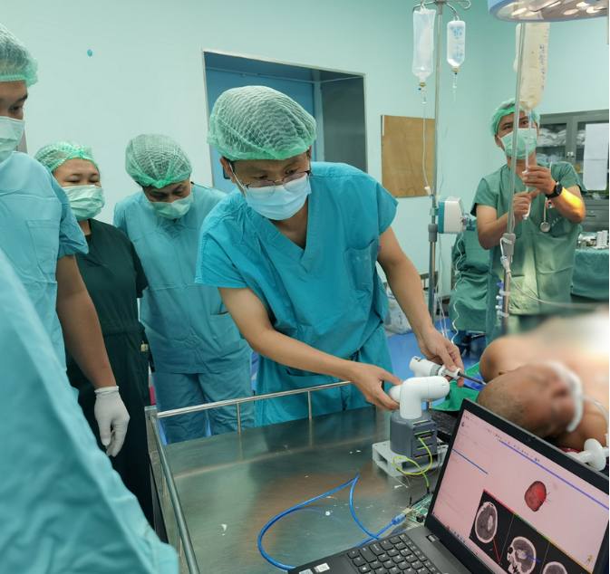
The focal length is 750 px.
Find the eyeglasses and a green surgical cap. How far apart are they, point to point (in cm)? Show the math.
Eyeglasses: pixel (270, 181), depth ≈ 163.0 cm
Green surgical cap: pixel (259, 125), depth ≈ 156.3 cm
Gap across the image ≈ 10.9 cm
Depth gap = 163.0 - 156.3 = 6.7 cm
Distance = √(gap across the image² + depth gap²) = √(10.9² + 6.7²) = 12.8 cm
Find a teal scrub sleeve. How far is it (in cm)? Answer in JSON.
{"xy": [68, 226], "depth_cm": 164.1}
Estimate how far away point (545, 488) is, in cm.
109.9
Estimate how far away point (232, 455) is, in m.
1.554
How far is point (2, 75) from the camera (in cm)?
145.2
